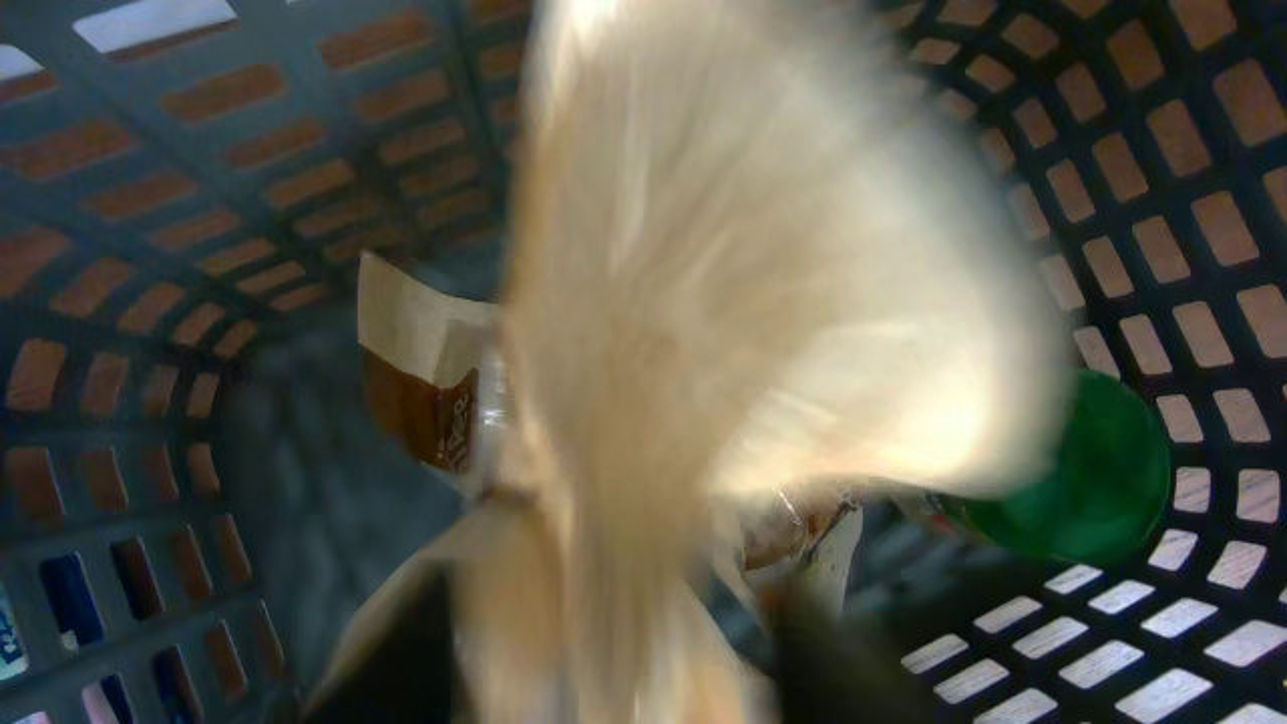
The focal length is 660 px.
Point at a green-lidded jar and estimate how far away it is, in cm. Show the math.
Location: (1082, 515)
Edges: (995, 543), (1159, 421)
Size in pixels = √((1159 − 995)² + (543 − 421)²) = 204 px
Physical size ≈ 6.9 cm
Distance = focal length × physical size ÷ size in pixels = 660 × 6.9 ÷ 204 = 22.3 cm
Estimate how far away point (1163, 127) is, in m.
0.23
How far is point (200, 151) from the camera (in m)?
0.17
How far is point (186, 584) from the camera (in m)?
0.22
